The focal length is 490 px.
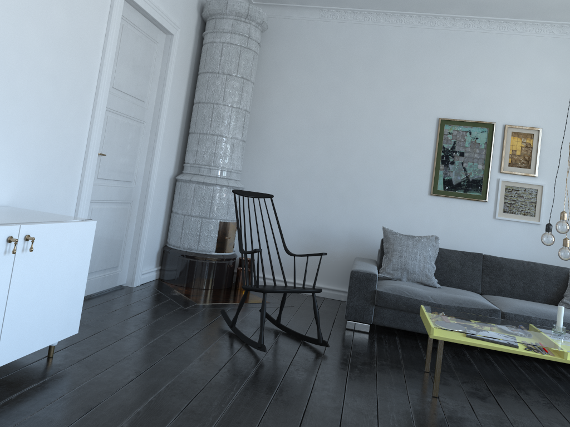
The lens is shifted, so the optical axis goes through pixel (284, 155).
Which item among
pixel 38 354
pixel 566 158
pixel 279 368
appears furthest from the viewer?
pixel 566 158

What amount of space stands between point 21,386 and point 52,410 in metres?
0.28

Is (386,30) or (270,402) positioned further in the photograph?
(386,30)

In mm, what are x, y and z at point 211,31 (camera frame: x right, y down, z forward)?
(-757, -1272, 5033)

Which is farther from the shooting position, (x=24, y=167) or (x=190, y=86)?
(x=190, y=86)

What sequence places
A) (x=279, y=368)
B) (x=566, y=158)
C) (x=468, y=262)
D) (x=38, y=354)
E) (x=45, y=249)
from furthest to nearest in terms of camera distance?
(x=566, y=158) > (x=468, y=262) > (x=279, y=368) > (x=38, y=354) > (x=45, y=249)

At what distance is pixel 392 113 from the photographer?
5.23 m

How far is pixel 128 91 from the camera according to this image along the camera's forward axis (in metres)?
4.07

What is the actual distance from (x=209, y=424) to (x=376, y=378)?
127 cm

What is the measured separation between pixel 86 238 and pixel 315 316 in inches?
64.5

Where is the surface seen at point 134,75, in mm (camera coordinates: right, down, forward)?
(-1266, -674, 4137)

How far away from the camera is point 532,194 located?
16.1ft

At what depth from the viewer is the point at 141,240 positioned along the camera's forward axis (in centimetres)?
445

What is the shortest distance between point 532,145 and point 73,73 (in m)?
4.28

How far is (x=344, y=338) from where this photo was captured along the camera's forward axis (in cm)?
370

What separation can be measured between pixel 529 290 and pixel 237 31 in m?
3.69

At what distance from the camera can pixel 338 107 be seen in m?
5.34

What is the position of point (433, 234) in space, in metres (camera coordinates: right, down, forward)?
(1.53, 0.81, 5.03)

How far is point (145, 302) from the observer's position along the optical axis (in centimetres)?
394

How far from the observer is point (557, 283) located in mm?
4392

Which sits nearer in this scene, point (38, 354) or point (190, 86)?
point (38, 354)

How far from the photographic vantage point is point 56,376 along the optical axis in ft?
7.74

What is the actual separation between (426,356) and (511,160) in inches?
101
